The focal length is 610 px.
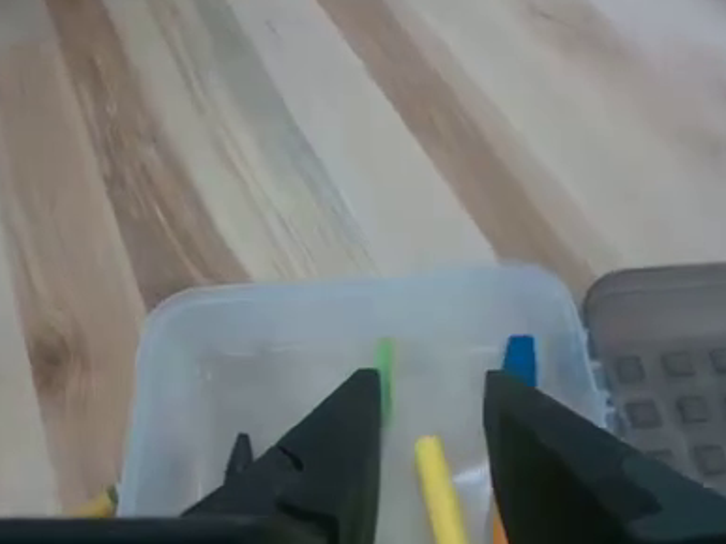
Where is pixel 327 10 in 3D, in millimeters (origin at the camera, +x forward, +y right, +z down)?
(328, -19, -139)

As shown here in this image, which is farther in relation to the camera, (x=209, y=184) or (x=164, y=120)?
(x=164, y=120)

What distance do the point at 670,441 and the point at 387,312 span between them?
102 millimetres

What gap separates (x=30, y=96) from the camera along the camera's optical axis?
0.294 metres

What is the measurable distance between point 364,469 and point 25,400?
180 millimetres

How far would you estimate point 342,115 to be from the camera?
0.936 ft

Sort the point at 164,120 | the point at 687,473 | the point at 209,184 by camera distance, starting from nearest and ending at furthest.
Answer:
the point at 687,473 < the point at 209,184 < the point at 164,120

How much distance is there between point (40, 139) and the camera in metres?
0.279

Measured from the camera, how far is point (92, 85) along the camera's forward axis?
29.8cm

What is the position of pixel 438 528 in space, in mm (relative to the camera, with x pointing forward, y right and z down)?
(172, 22, 74)

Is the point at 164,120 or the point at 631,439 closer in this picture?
the point at 631,439

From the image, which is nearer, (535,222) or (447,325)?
(447,325)

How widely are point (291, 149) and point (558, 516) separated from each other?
8.87 inches

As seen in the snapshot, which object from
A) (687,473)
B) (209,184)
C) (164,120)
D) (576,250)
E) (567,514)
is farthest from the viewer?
(164,120)

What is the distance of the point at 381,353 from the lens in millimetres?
208

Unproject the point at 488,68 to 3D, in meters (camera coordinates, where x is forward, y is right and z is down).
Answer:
(0.301, 0.062, -0.100)

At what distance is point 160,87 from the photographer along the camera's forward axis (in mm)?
296

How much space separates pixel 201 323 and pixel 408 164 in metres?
0.119

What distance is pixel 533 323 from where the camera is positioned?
19.9 centimetres

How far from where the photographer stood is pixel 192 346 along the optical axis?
203mm

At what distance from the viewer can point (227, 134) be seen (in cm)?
27.9

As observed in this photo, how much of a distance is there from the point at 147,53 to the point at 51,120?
0.194 feet

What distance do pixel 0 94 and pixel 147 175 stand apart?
0.312 ft
